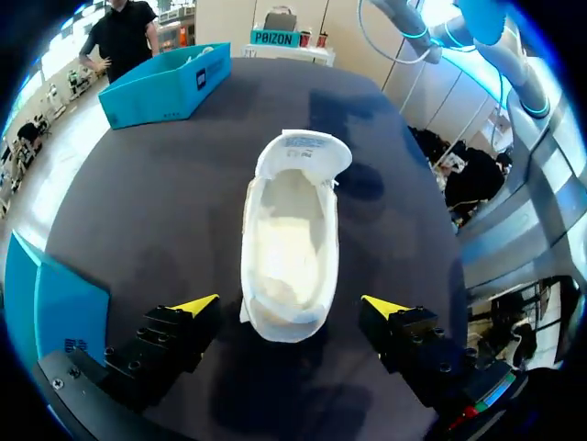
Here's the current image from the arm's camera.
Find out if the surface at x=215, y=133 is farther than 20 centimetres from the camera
yes
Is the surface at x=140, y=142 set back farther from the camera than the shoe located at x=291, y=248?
yes
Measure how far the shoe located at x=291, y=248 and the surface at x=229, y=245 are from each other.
roughly 8.3 centimetres
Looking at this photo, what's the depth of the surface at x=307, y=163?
roughly 16.9 centimetres
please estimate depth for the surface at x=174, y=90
roughly 29.3 centimetres
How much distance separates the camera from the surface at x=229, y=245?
roughly 25.0 centimetres
